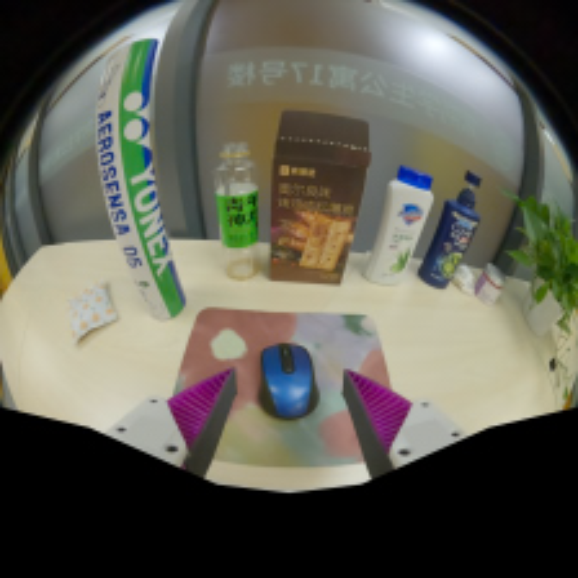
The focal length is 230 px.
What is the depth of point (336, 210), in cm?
28.1
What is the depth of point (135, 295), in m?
0.33
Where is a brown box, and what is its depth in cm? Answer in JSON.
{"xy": [321, 197], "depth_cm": 27.0}
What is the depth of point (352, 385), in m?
0.14
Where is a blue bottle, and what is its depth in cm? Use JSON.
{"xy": [455, 228], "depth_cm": 29.6}
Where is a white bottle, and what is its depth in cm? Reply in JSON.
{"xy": [403, 223], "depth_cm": 29.7}
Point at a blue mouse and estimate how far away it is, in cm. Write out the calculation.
Position in the image: (287, 383)
Endpoints: (261, 381), (316, 381)
Size in the image = 316 - 261 = 55 px
Physical size: about 5.3 cm
Distance = focal length * physical size / size in the image = 230 * 5.3 / 55 = 22.2 cm
